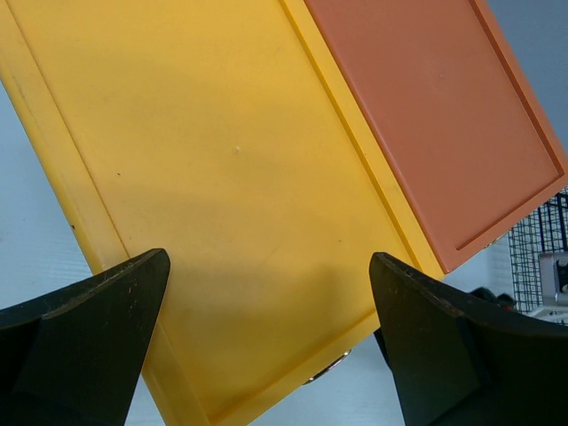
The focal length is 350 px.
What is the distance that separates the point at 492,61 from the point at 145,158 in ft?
0.833

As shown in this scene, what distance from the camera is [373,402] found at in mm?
416

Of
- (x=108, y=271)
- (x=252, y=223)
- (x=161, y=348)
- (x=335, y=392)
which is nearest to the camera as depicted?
(x=108, y=271)

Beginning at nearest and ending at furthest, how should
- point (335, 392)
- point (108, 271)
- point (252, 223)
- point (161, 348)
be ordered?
point (108, 271) < point (161, 348) < point (252, 223) < point (335, 392)

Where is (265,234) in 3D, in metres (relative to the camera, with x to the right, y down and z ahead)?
(-0.007, 0.007, 0.166)

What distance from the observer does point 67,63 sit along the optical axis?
150mm

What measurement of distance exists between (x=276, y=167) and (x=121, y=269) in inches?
3.49

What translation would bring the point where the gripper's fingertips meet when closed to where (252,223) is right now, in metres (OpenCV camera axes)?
(-0.008, -0.015, 0.015)

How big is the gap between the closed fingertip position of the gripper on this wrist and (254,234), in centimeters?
1.9

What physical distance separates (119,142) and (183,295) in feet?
0.238

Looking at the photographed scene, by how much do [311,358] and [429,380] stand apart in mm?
74

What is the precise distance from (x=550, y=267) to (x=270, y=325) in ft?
0.758

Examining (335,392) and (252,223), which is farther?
(335,392)

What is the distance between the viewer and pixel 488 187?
22.4 cm

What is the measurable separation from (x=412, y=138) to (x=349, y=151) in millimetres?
48

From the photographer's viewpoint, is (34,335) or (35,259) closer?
(34,335)

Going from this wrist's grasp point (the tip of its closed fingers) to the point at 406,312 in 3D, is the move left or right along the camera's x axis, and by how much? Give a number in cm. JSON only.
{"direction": "right", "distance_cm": 4.5}

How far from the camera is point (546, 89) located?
0.504 metres

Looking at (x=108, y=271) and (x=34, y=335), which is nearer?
(x=34, y=335)

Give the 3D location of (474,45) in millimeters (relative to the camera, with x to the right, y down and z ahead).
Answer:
(141, -126, 249)

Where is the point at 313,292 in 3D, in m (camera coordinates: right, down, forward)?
(0.016, 0.035, 0.167)

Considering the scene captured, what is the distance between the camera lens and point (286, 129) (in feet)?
0.591

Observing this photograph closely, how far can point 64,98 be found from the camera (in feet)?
0.480

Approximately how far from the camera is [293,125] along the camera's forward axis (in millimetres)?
182

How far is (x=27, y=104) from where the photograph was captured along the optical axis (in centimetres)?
14.0

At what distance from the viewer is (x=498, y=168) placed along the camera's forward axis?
0.757 feet

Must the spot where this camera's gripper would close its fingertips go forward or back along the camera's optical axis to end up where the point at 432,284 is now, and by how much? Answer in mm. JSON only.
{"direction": "back", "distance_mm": 46}
